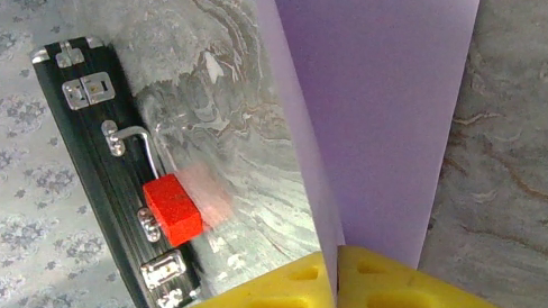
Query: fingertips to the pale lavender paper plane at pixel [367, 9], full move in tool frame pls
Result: Right: 0.7cm, up: 4.8cm, forward: 3.5cm
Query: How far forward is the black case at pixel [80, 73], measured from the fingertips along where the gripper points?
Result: 32.3cm
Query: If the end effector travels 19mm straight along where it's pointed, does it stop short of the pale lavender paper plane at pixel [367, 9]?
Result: Yep
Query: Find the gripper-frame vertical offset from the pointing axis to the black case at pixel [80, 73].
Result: Down: 7.9cm
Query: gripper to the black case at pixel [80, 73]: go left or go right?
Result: Left
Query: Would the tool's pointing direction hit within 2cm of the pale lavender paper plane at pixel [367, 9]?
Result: Nope
